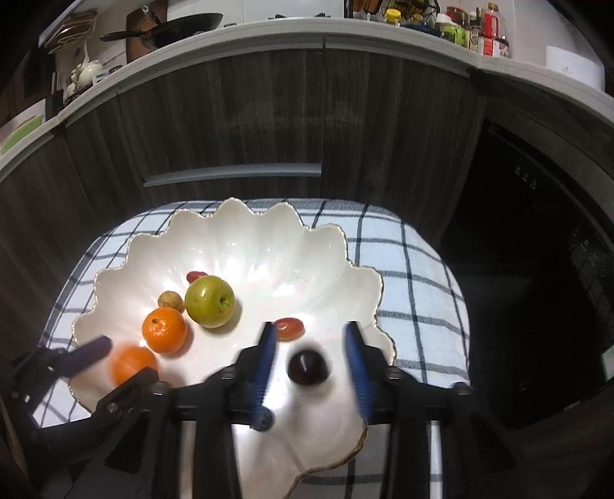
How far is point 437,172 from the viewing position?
555mm

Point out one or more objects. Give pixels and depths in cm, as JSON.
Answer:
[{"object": "dark plum", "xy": [309, 367], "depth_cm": 15.8}]

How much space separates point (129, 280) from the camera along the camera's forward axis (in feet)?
0.675

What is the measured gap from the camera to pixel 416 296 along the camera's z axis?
0.238 metres

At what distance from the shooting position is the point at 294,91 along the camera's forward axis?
436 mm

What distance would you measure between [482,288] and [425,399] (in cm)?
59.8

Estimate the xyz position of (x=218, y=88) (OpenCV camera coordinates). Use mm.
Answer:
(-221, -423, 419)

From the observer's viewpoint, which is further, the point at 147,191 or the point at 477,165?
the point at 147,191

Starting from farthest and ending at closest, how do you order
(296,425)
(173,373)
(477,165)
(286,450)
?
1. (477,165)
2. (173,373)
3. (296,425)
4. (286,450)

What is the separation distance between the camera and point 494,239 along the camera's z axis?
0.431 meters

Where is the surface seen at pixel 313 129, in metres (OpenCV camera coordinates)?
(0.007, -0.326, 0.508)

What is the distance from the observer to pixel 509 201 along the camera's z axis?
1.154ft

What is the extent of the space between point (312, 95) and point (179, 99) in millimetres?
345

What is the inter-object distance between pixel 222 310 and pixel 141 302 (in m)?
0.113

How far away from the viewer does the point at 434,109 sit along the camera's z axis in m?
0.426

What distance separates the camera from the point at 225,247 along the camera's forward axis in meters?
0.254

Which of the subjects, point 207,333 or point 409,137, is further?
point 409,137

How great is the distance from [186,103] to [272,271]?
537 mm
